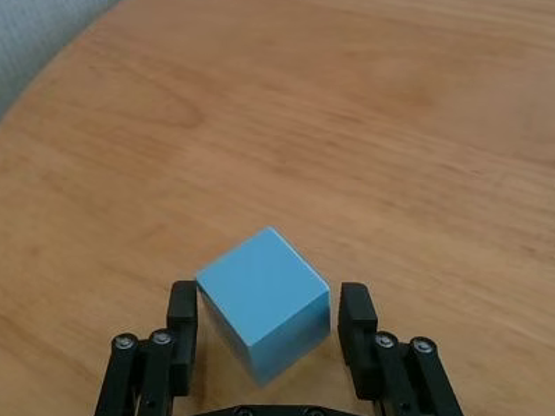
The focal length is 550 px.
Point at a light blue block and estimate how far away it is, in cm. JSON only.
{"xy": [267, 298], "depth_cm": 15.8}
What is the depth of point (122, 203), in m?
0.232
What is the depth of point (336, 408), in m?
0.165
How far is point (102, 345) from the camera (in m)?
0.189
